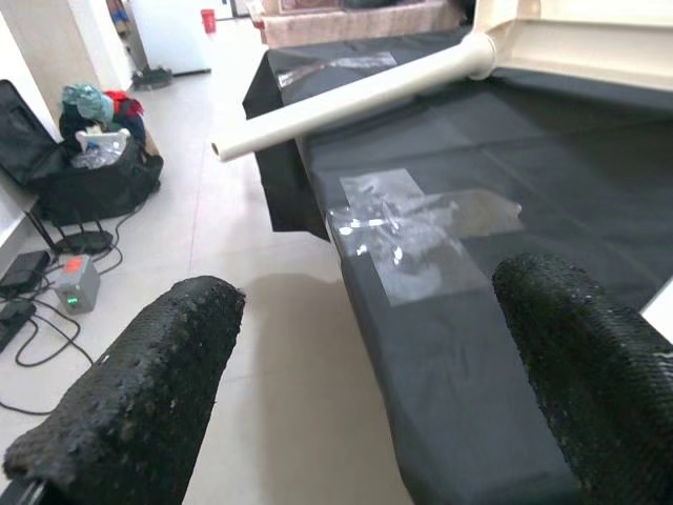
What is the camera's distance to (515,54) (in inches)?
19.97

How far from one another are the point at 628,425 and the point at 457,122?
0.407 m

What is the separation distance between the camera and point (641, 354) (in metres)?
0.062

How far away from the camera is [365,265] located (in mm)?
255

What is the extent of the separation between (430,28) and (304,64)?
815 millimetres

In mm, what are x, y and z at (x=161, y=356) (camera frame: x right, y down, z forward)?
(-29, 16, 68)

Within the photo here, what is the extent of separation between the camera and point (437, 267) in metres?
0.247

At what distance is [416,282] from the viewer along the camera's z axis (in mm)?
238

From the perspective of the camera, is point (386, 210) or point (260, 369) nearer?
point (386, 210)

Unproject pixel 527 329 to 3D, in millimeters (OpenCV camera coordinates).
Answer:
(38, 15, 88)

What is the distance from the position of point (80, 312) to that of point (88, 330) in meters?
0.098

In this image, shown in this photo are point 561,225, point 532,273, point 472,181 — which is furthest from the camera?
point 472,181

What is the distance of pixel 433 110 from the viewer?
0.461m

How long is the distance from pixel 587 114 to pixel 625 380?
0.437m

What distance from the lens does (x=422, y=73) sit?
0.469m

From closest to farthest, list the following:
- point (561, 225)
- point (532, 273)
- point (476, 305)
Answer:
point (532, 273)
point (476, 305)
point (561, 225)

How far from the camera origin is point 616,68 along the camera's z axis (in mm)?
444

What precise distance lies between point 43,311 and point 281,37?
1.082 meters

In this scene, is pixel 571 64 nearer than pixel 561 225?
No

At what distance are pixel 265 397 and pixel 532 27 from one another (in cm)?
87.1

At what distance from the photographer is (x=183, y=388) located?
7.2 centimetres

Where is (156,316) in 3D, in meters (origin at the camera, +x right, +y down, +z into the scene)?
(-0.033, 0.011, 0.077)

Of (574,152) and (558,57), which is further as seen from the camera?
(558,57)
